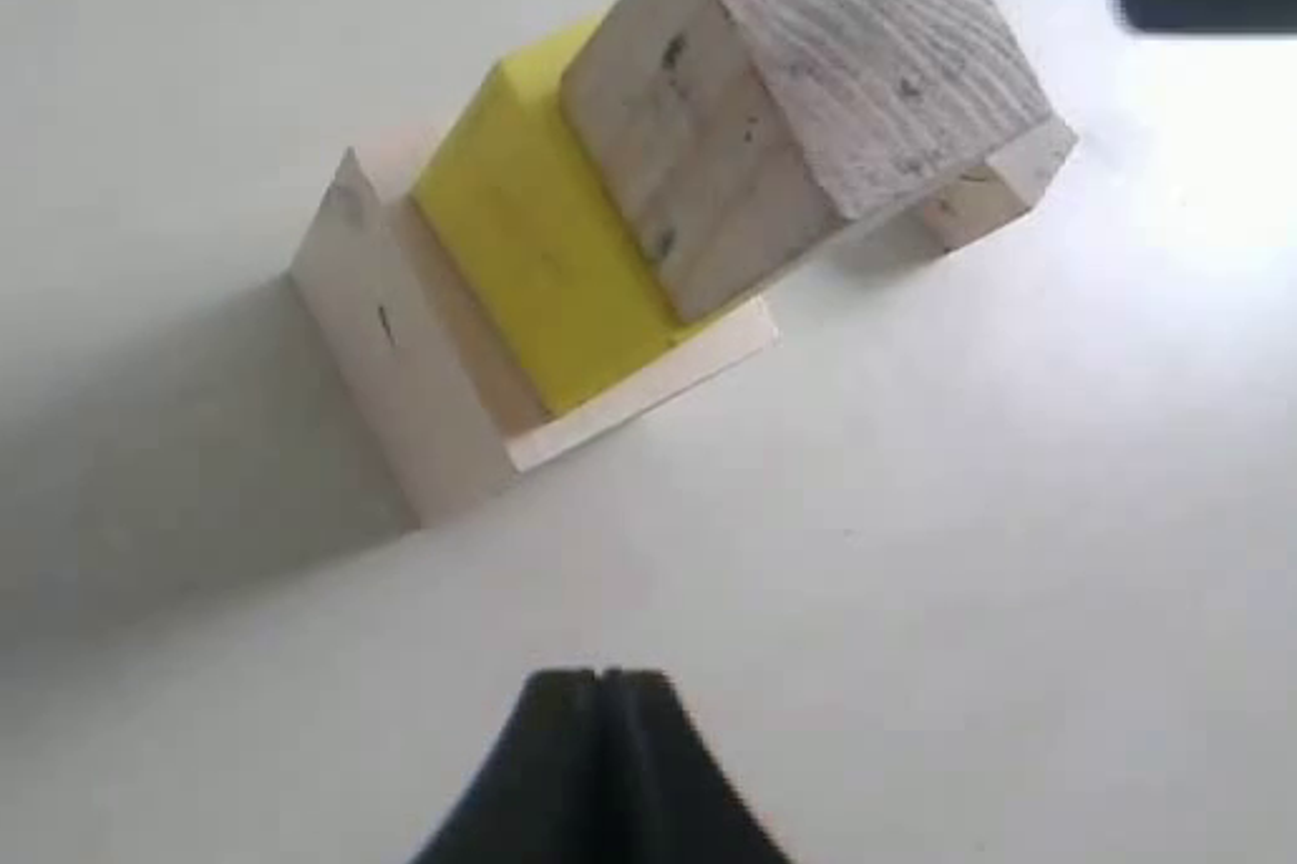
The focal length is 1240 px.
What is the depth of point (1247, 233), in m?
0.50
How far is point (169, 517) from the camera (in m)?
0.31
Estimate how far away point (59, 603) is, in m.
0.30
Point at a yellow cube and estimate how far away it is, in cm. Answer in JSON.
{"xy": [509, 192], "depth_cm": 23.6}
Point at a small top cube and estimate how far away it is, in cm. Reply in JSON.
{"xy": [807, 66], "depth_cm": 17.6}
